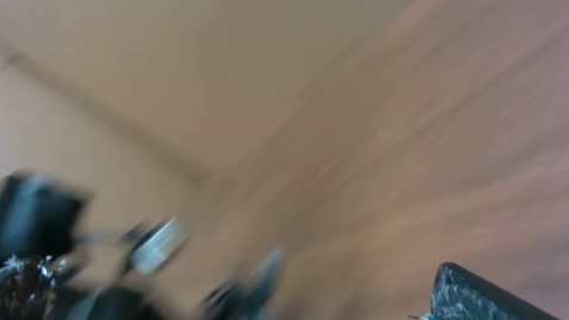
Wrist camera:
Compute the norm of the vector from pixel column 449, row 280 to pixel column 304, row 67.
a) 27.0 in
b) 41.7 in
c) 17.5 in
d) 11.3 in
Answer: a)
what is distance of pixel column 325, row 76 to the camera
a) 28.3 in
b) 16.5 in
Answer: a)
What is the depth value of pixel column 449, row 280?
a) 3.7 in
b) 1.8 in
c) 0.9 in
Answer: a)
does pixel column 35, row 25 sit closer to the lens than pixel column 329, row 306 does
a) No
b) Yes
Answer: a)
